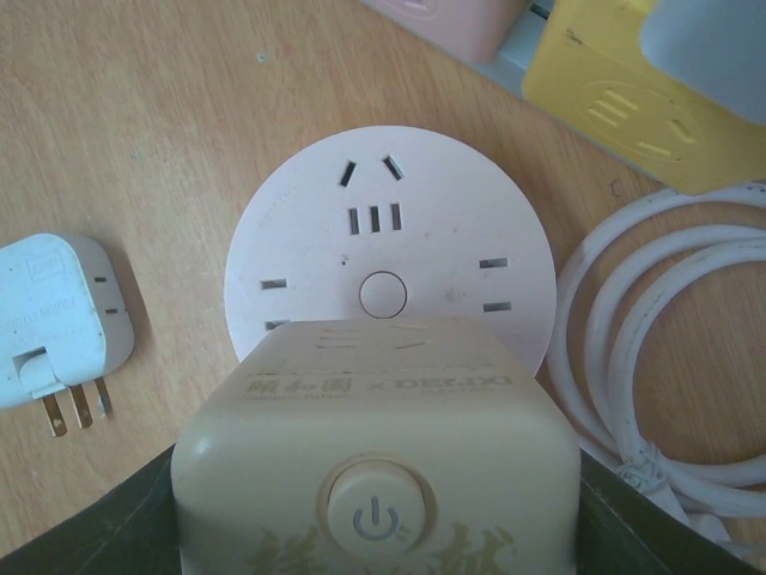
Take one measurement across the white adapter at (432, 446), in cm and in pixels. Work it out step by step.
Actual span ≈ 5.2 cm
Opposite edges: (176, 446), (577, 446)
Apparent span = 577 − 176 = 401 px
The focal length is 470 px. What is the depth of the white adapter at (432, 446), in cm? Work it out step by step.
Depth = focal length × actual span / apparent span = 470 × 5.2 / 401 = 6.1 cm
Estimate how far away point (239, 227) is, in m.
0.145
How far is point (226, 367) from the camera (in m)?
0.178
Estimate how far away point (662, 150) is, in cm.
11.6
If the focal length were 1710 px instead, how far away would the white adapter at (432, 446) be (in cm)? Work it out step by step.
Depth = focal length × actual span / apparent span = 1710 × 5.2 / 401 = 22.2 cm
